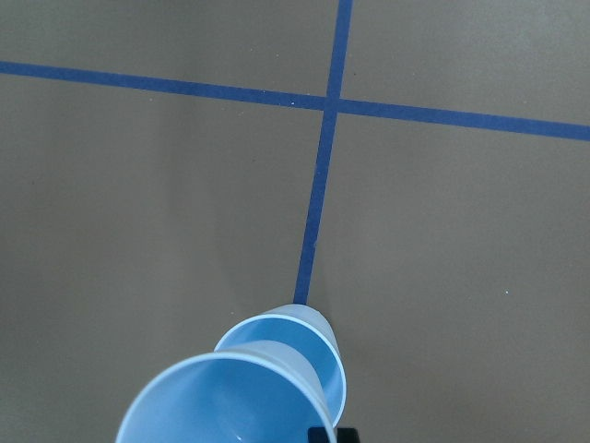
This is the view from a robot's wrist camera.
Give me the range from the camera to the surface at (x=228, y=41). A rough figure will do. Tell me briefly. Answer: Relative to the camera, the surface at (x=228, y=41) sits at a depth of 32 cm.
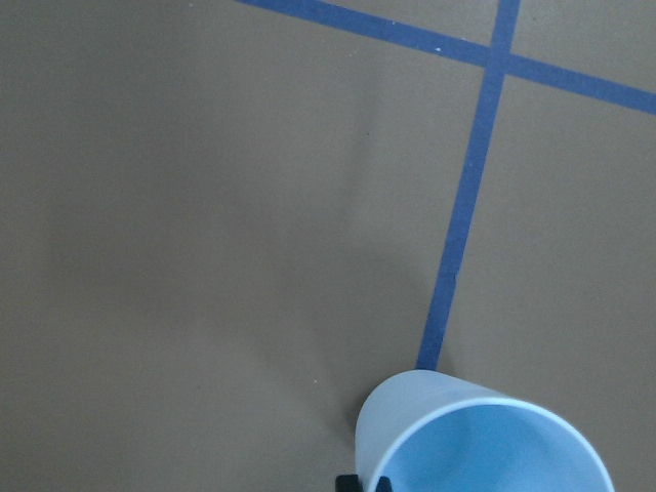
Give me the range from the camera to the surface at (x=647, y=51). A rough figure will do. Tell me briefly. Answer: Relative to the camera, the surface at (x=647, y=51) sits at a depth of 23 cm.
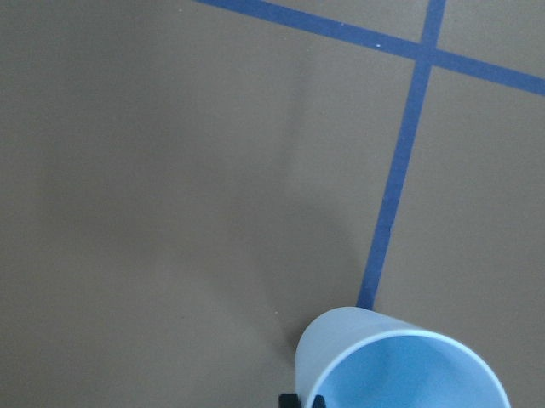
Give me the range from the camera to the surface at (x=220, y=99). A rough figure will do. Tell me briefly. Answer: Relative to the camera, the surface at (x=220, y=99) sits at a depth of 22 cm.
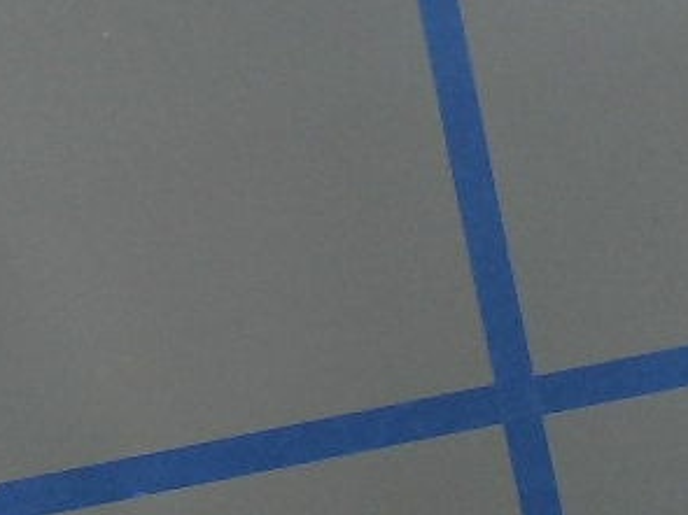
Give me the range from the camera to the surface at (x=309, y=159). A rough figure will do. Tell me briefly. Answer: Relative to the camera, the surface at (x=309, y=159) sits at a depth of 28 cm.
